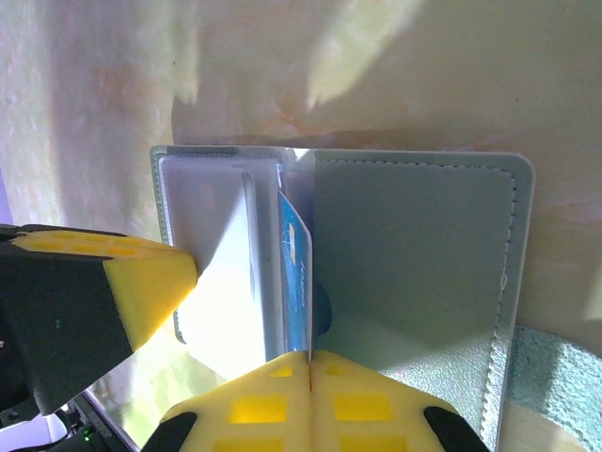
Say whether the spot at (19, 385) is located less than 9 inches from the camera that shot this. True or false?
true

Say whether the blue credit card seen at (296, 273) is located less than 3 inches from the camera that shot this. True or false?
false

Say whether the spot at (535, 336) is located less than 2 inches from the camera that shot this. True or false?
false

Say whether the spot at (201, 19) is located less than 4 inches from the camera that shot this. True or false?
false

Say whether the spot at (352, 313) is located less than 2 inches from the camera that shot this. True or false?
false

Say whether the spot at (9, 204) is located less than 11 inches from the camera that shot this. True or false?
false

